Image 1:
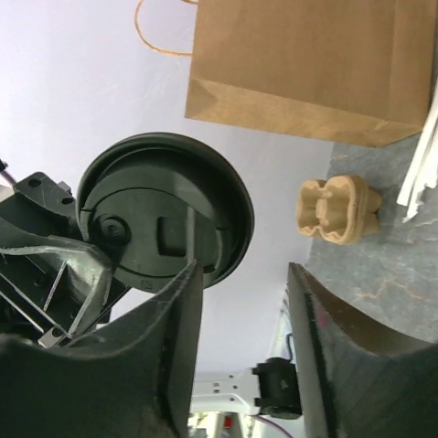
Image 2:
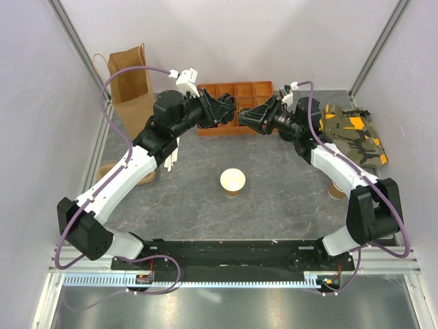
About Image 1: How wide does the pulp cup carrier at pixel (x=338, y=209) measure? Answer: Approximately 10.6 centimeters.
